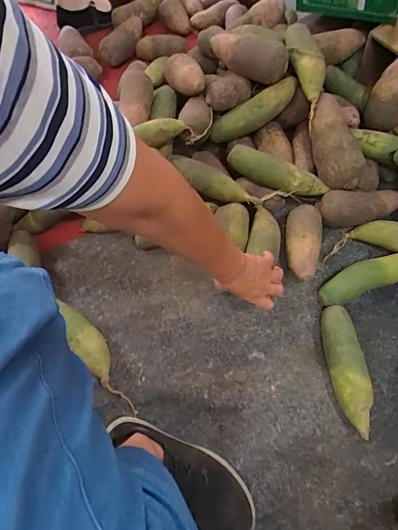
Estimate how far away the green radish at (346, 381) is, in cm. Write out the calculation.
Opposite edges: (329, 305), (368, 440)
Physical size ≈ 22.8 cm
Apparent size = √((368 - 329)² + (440 - 305)²) = 141 px
Focal length ≈ 340 px
Distance from the camera = focal length · physical size / apparent size = 340 · 22.8 / 141 = 55.0 cm
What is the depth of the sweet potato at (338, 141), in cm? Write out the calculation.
Opposite edges: (318, 100), (356, 186)
Physical size ≈ 18.4 cm
Apparent size = √((356 - 318)² + (186 - 100)²) = 94 px
Distance from the camera = focal length · physical size / apparent size = 340 · 18.4 / 94 = 66.6 cm
